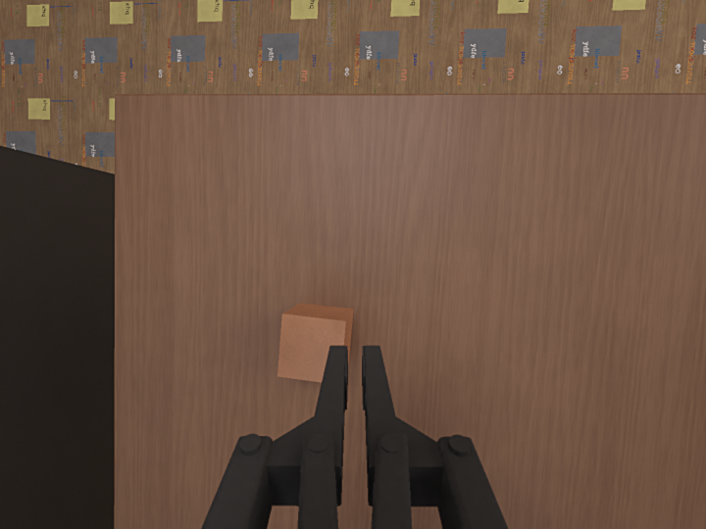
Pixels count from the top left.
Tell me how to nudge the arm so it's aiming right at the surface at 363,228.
That's 0.006 m to the right and 0.007 m up.

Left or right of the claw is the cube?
Pretty sure it's left.

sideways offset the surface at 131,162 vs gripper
That's 0.167 m to the left.

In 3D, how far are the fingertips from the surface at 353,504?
Looks like 0.197 m.

